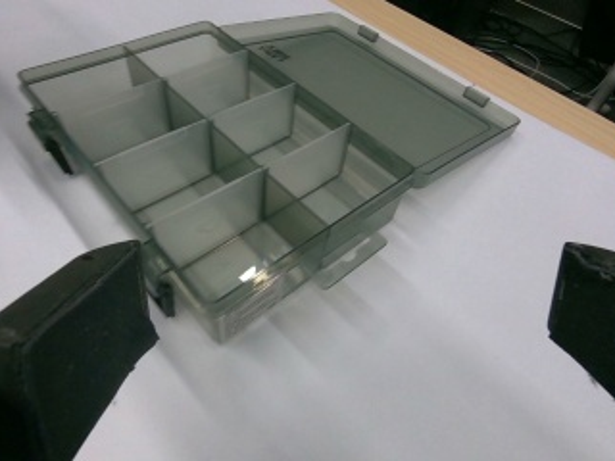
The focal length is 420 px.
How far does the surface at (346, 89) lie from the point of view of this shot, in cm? 33 cm
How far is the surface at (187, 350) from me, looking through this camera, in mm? 191 mm
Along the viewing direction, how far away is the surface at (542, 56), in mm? 1749 mm
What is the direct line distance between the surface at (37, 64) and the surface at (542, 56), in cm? 197 cm
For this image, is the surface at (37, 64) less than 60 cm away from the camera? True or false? true
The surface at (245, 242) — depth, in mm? 230 mm
